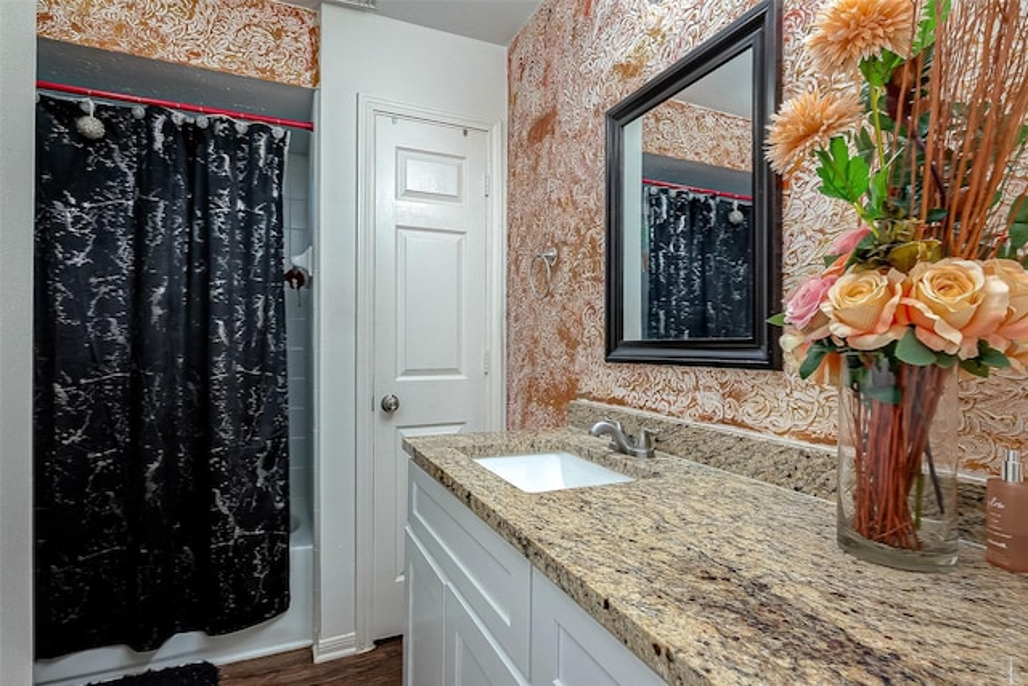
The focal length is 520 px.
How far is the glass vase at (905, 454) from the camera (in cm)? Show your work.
Edges: (901, 364), (897, 568)
True size: about 24.7 cm
Apparent size = sqrt((901 - 897)^2 + (568 - 364)^2) = 204 px
Depth = focal length * true size / apparent size = 520 * 24.7 / 204 = 63.0 cm
